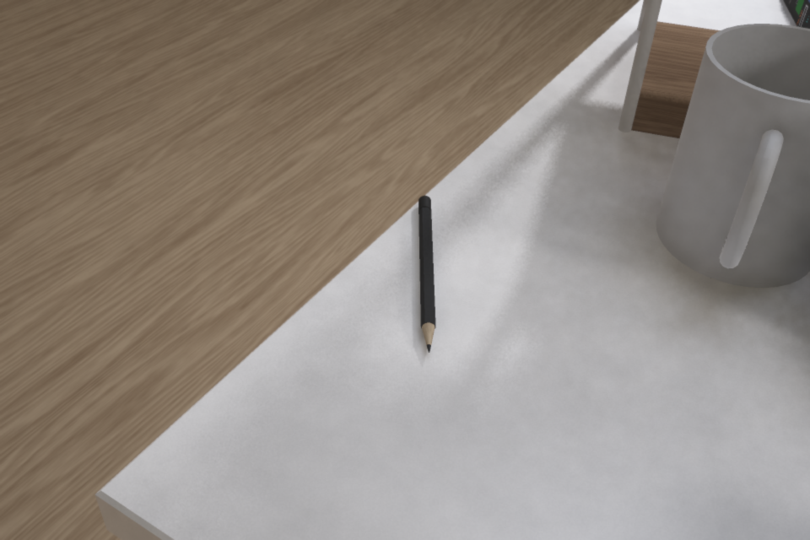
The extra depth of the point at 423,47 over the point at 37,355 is 99.4 centimetres.
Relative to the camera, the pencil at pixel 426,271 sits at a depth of 45.4 centimetres.
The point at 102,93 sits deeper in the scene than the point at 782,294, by 171.8 centimetres.
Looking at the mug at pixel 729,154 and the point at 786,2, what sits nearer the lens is the mug at pixel 729,154.
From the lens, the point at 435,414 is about 38.6 centimetres away.
